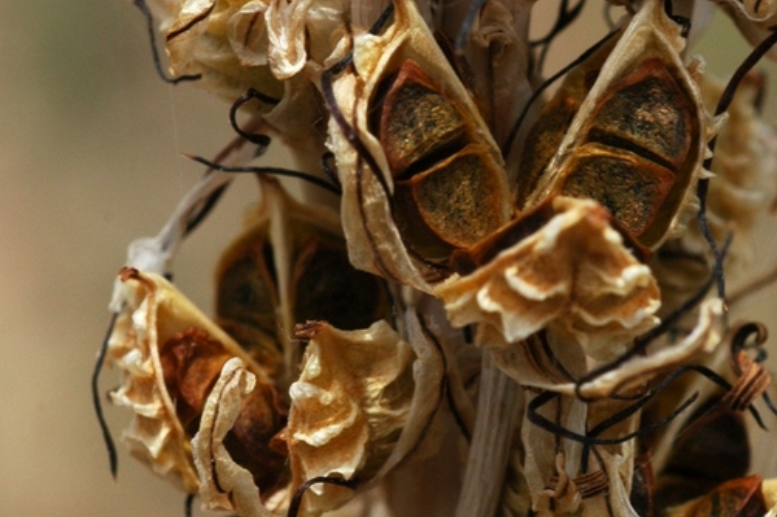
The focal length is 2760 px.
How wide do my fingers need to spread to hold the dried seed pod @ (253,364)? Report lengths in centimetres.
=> 1.3 centimetres
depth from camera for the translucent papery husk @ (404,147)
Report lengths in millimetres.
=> 112 millimetres
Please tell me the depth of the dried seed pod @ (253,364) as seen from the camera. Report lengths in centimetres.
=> 12.3 centimetres
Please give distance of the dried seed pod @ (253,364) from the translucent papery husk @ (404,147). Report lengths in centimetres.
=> 1.6 centimetres
